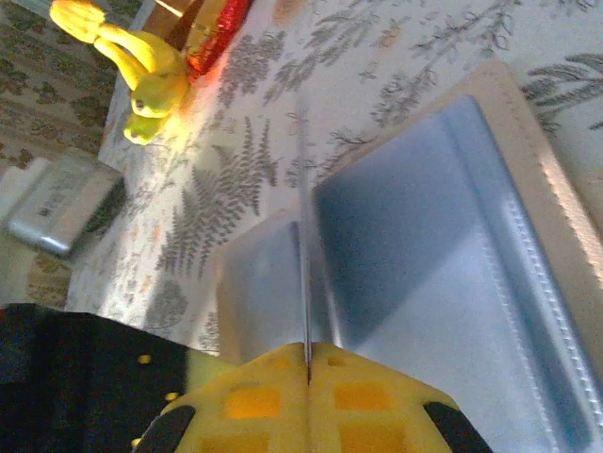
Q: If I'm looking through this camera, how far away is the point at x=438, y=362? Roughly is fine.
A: 10 centimetres
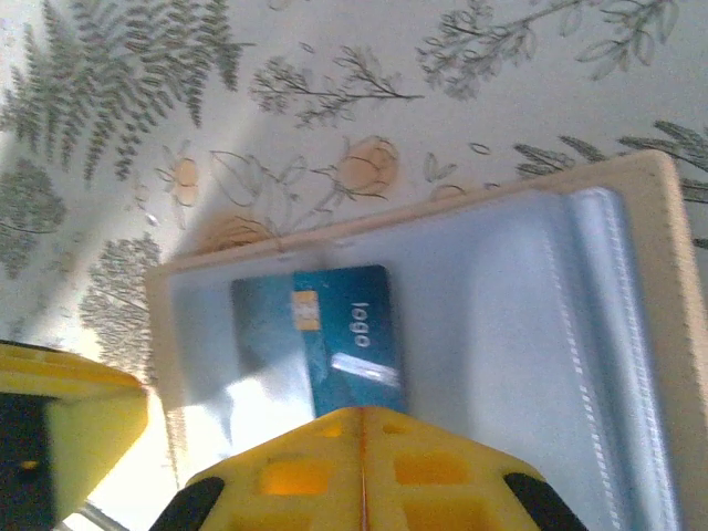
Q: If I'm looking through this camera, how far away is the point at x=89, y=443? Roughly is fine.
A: 12 centimetres
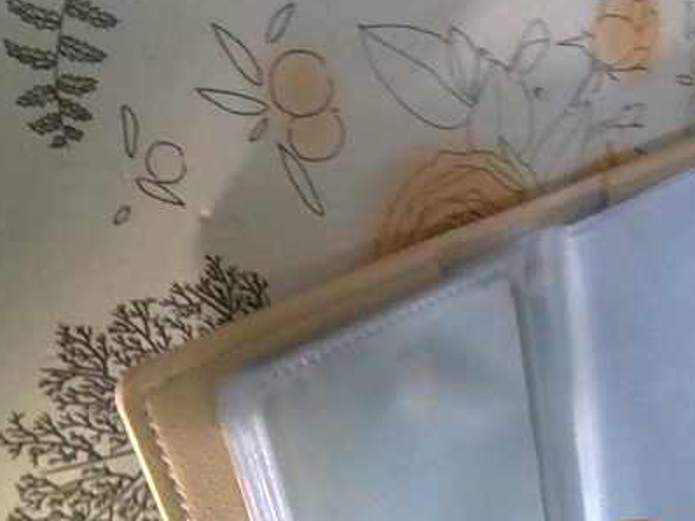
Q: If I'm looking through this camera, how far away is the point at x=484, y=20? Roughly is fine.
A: 12 centimetres
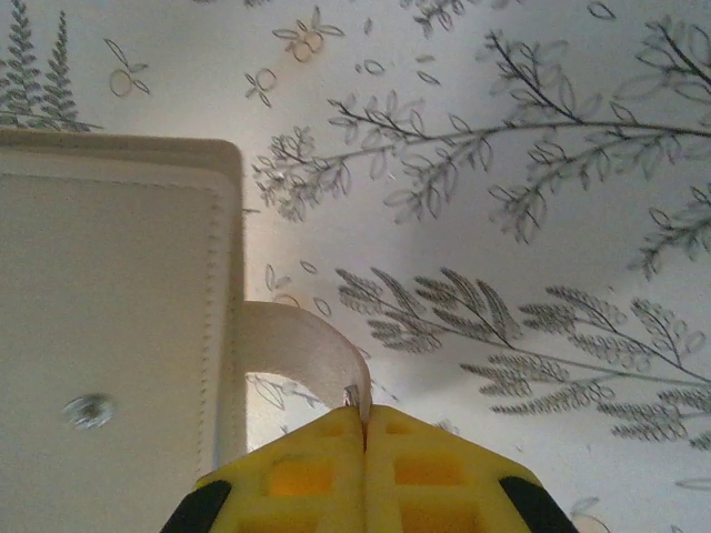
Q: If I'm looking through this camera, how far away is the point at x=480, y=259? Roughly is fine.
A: 11 centimetres
